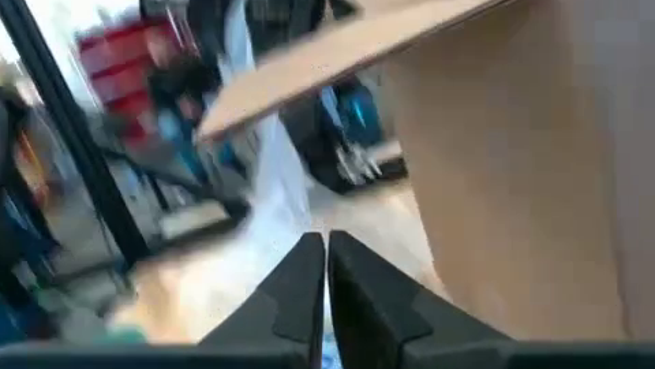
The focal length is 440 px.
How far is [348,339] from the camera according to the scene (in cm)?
8.4

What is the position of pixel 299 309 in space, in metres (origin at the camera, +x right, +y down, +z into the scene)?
(-0.004, 0.019, 0.066)

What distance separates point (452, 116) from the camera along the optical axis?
29.1 cm

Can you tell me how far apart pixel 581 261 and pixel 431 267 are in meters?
0.251

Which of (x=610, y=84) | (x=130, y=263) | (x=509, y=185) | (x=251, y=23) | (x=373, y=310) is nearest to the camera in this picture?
(x=373, y=310)

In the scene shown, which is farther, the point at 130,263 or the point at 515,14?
the point at 130,263

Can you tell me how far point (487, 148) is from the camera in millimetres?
260

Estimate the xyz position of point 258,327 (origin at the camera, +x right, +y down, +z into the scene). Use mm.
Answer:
(-10, 20, 61)

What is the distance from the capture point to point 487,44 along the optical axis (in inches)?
8.70

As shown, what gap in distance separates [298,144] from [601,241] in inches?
21.41

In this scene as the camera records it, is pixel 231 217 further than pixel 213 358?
Yes

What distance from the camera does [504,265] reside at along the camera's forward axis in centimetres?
30.2

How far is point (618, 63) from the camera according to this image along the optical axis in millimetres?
170

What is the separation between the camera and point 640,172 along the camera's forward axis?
7.29 inches

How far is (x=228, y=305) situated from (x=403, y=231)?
22.3 cm

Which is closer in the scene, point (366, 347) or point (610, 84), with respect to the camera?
point (366, 347)

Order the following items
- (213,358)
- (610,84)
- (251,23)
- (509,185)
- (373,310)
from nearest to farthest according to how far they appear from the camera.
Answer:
1. (213,358)
2. (373,310)
3. (610,84)
4. (509,185)
5. (251,23)

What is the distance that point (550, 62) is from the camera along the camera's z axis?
184 mm

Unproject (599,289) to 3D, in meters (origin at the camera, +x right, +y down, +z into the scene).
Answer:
(0.125, 0.048, 0.215)

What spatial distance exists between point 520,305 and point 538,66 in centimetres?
17.2

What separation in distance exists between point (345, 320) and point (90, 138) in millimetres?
763

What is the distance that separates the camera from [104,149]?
2.449 ft

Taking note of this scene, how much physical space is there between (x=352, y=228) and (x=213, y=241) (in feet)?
0.750
